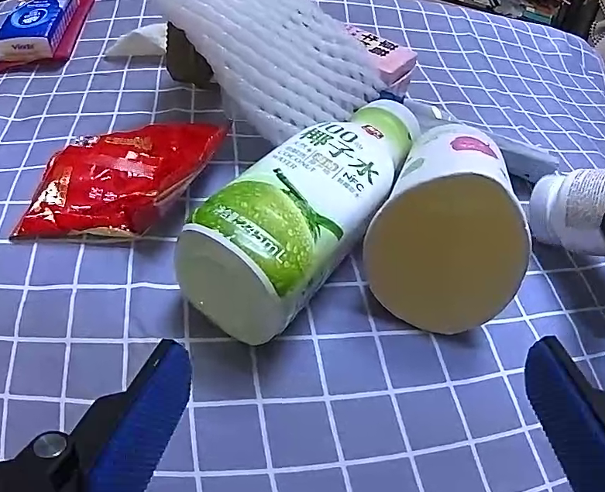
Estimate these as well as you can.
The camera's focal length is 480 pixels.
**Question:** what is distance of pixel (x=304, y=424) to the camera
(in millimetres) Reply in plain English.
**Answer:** Close to 168 millimetres.

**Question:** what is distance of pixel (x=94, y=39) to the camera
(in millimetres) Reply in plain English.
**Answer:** Close to 340 millimetres.

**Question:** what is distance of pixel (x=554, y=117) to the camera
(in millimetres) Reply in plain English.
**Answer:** Close to 348 millimetres.

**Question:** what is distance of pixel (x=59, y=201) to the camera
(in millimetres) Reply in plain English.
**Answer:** Close to 213 millimetres.

